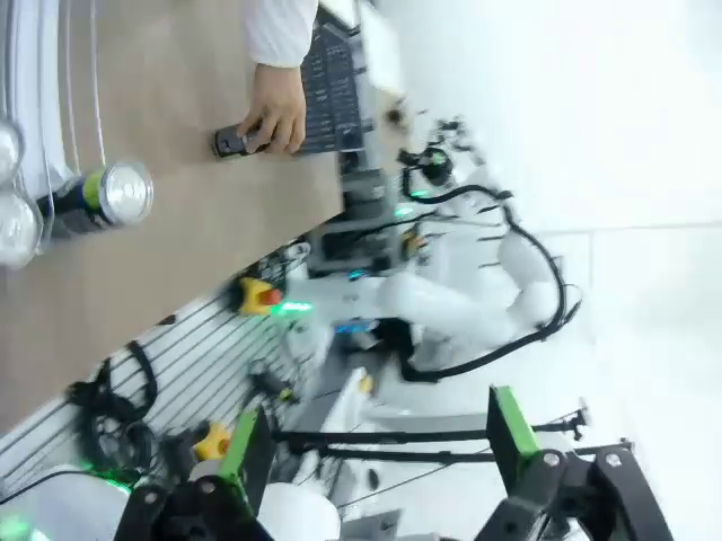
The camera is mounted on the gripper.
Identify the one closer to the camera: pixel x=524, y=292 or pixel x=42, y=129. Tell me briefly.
Pixel x=42, y=129, by the look of it.
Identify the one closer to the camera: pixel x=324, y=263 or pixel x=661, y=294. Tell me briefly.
Pixel x=324, y=263, by the look of it.
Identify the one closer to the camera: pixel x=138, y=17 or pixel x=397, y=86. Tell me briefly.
Pixel x=138, y=17, by the look of it.
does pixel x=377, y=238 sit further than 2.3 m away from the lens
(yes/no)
yes
